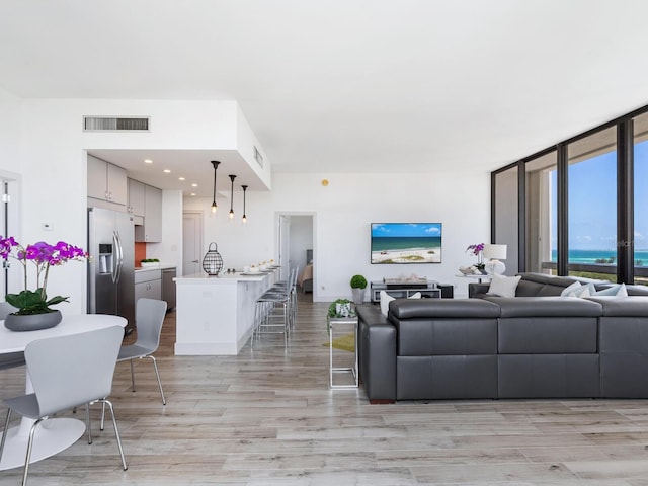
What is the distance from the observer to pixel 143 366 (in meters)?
3.78

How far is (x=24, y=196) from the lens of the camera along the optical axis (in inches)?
151

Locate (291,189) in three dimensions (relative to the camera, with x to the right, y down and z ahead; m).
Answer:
(-0.73, -1.18, 7.78)

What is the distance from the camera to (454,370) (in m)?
2.76

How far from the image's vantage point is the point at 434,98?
3.84m

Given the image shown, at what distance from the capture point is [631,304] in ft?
9.26

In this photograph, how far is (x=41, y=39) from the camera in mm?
2732

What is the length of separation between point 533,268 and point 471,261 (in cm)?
155

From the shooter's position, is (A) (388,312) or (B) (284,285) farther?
(B) (284,285)

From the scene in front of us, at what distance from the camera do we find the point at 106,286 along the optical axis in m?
4.40

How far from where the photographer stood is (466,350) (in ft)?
9.07

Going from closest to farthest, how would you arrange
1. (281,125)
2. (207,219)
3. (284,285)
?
(281,125)
(284,285)
(207,219)

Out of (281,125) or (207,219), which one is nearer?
(281,125)

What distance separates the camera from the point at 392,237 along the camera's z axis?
7.75 meters

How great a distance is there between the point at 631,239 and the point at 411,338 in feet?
11.3

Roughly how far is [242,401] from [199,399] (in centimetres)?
36

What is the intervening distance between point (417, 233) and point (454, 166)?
158 centimetres

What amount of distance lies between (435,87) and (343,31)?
1363mm

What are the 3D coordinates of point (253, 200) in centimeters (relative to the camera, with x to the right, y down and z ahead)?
(-156, -93, 779)

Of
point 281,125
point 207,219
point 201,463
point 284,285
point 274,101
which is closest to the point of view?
point 201,463

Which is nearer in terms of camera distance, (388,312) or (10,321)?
(10,321)

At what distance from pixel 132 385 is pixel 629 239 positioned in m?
5.68

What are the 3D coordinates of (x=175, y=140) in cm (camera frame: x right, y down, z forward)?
(-162, -112, 384)
